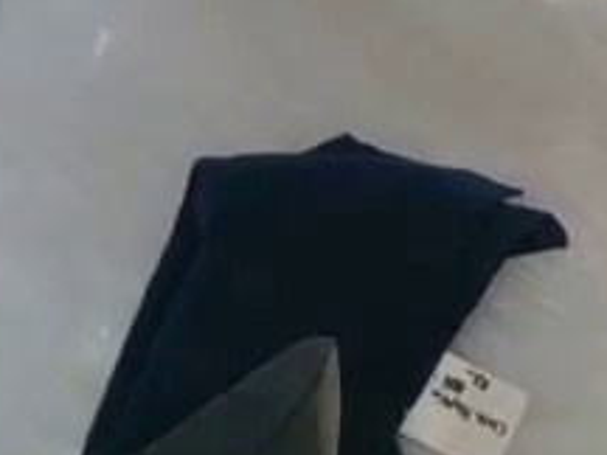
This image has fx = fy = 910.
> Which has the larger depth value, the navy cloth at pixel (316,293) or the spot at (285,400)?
The navy cloth at pixel (316,293) is further away.
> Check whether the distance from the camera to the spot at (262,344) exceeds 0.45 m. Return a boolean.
False
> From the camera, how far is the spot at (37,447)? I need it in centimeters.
Approximately 38.5 cm.
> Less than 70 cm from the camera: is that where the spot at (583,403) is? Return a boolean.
True
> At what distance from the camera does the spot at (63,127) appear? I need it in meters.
I'd say 0.425 m.
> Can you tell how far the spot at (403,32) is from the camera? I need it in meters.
About 0.407 m from the camera.
